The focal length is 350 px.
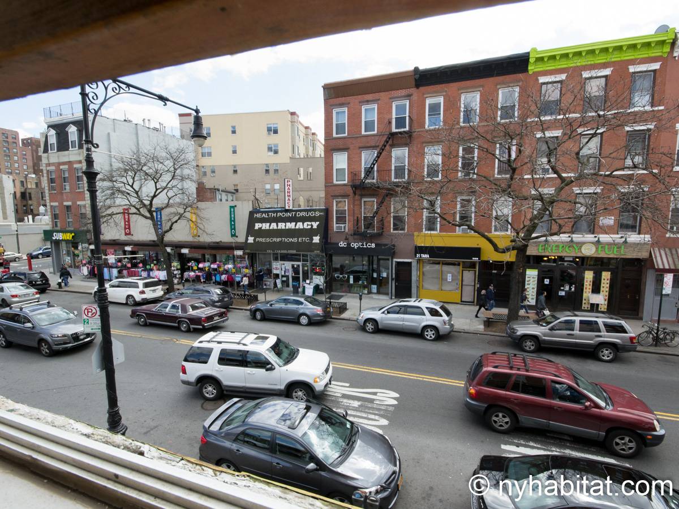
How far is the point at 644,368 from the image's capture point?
11.7m

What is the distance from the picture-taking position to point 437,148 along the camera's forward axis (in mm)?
19969

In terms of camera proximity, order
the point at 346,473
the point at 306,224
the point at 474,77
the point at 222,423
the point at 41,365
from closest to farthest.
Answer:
1. the point at 346,473
2. the point at 222,423
3. the point at 41,365
4. the point at 474,77
5. the point at 306,224

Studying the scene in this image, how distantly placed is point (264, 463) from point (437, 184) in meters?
16.3

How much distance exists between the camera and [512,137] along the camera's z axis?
13.1 m

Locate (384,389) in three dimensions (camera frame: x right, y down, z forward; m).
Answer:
(1.29, 3.86, 9.95)

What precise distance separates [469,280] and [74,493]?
2115 cm

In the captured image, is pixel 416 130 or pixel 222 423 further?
pixel 416 130

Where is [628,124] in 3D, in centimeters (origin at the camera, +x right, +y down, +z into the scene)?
(1096, -494, 1318)

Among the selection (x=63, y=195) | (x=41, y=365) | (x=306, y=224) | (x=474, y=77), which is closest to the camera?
(x=41, y=365)

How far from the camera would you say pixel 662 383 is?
1046 centimetres

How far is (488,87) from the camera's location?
63.5 ft

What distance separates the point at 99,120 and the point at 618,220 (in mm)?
40695

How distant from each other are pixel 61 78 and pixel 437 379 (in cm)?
1104

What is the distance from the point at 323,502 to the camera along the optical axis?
2.04 metres

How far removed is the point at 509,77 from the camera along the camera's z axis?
19.0m

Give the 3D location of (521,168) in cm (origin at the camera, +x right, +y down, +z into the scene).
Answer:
(979, -464, 1872)

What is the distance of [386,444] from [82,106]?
8648 millimetres

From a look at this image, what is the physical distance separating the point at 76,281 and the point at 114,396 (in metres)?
28.5

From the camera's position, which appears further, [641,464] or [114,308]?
[114,308]

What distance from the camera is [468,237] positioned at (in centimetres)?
2008

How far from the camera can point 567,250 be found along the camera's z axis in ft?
59.8

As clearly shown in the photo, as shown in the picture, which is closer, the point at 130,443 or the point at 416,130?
the point at 130,443
